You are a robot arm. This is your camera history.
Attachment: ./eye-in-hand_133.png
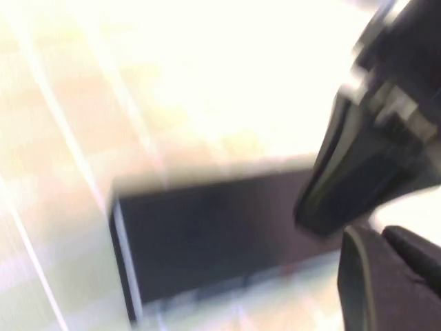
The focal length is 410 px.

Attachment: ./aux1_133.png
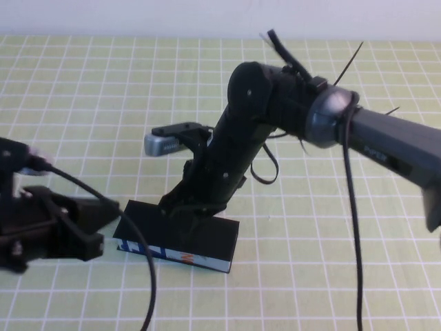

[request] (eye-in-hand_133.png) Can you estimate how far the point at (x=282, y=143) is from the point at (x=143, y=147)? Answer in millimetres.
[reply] 116
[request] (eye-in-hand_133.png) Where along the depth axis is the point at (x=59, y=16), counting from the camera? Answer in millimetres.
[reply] 324
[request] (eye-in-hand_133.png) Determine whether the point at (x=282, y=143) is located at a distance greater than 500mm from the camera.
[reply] no
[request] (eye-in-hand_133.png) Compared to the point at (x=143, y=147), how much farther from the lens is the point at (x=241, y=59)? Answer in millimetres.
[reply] 72
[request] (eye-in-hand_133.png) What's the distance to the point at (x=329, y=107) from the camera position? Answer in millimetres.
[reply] 385
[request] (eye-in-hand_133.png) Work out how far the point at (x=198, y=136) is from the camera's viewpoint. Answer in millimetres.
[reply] 324
